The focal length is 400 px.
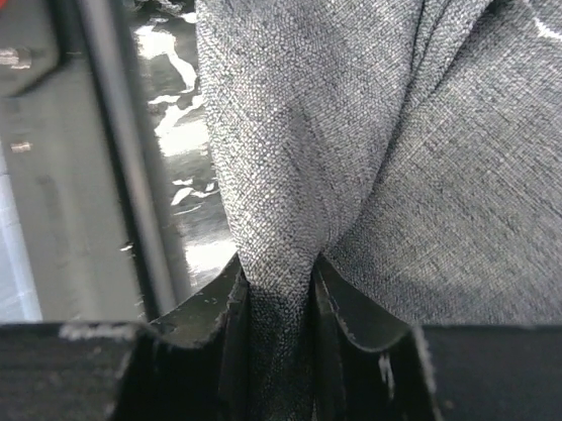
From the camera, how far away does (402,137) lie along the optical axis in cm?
12.3

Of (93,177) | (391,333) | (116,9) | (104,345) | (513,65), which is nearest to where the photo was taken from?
(104,345)

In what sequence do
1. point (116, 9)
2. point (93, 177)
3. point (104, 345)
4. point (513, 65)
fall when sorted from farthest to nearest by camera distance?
point (93, 177) > point (116, 9) > point (513, 65) > point (104, 345)

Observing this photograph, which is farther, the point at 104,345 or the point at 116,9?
the point at 116,9

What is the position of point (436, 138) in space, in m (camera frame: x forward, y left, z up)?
(0.119, -0.047, 0.022)

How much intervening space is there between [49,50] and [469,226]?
0.235m

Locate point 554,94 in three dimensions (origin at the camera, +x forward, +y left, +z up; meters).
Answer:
(0.104, -0.074, 0.031)

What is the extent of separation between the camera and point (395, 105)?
11.5cm

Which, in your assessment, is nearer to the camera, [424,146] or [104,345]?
[104,345]

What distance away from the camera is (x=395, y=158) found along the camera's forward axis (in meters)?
0.125

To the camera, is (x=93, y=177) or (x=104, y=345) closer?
(x=104, y=345)

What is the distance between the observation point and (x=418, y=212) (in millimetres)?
126

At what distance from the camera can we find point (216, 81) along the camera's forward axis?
0.378 ft

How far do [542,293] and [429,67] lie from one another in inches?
2.90

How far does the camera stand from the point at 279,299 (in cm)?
10.6

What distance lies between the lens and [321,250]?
0.125 metres

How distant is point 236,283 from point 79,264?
17.9 centimetres

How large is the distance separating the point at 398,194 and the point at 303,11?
63 mm

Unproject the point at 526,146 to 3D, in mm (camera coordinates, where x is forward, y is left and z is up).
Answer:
(110, -69, 18)

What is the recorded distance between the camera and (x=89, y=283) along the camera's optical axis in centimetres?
24.2

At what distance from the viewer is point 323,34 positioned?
0.113 m

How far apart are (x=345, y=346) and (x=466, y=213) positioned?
78 mm

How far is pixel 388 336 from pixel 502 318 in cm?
7.2
